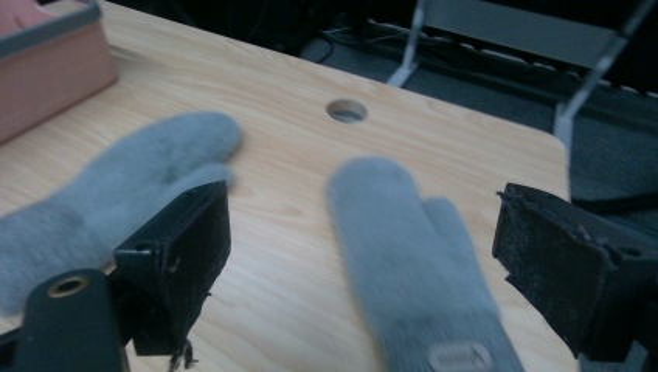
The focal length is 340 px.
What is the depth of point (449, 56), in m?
1.782
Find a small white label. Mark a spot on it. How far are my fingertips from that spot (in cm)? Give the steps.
Where the fingertips would meet: at (354, 211), depth ≈ 11.2 cm
Small white label: at (463, 355), depth ≈ 19.3 cm
Ahead = object depth - fingertip depth = 19.3 - 11.2 = 8.1 cm
Right of the fingertips ≈ 6.9 cm
Down from the fingertips ≈ 8.9 cm
Distance = sqrt(ahead^2 + right^2 + down^2) = sqrt(8.1^2 + 6.9^2 + 8.9^2) = 13.9 cm
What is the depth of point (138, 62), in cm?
44.7
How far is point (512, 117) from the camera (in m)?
1.448
